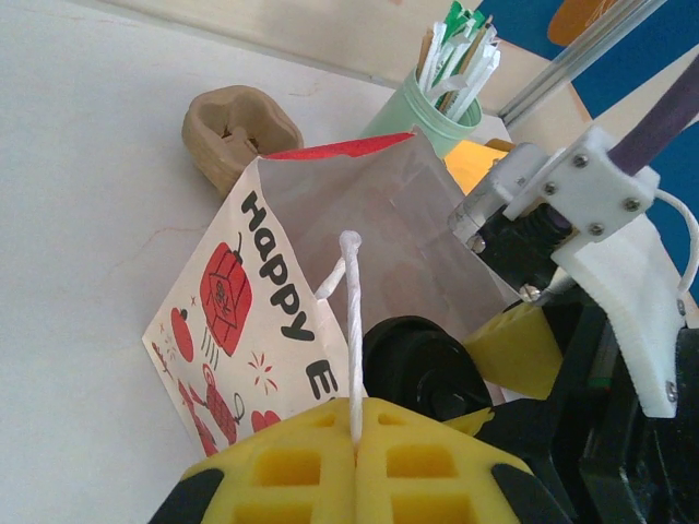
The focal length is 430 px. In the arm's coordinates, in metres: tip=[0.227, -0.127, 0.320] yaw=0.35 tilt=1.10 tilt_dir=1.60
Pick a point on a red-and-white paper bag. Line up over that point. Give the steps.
Red-and-white paper bag: pixel (229, 306)
Spot straight below the gripper: (147, 497)
Error right in the image ≈ -0.005 m (measured parallel to the ground, though from here the point appears right of the landing spot)
Error up in the image ≈ 0.074 m
Image right, in the arm's axes = (cos(yaw), sin(yaw)) = (cos(0.35), sin(0.35)) = (0.939, 0.343)
Image up, in the arm's axes = (-sin(yaw), cos(yaw)) = (-0.343, 0.939)
Move = error right * image right + error up * image up = -0.005 * (0.939, 0.343) + 0.074 * (-0.343, 0.939) = (-0.030, 0.068) m
Target = tip + move = (0.227, -0.127) + (-0.030, 0.068) = (0.197, -0.059) m
Distance to move = sqrt((-0.030)^2 + 0.068^2) = 0.074 m
Lined up before moving (within 0.02 m)? 0.074 >= 0.02, so no
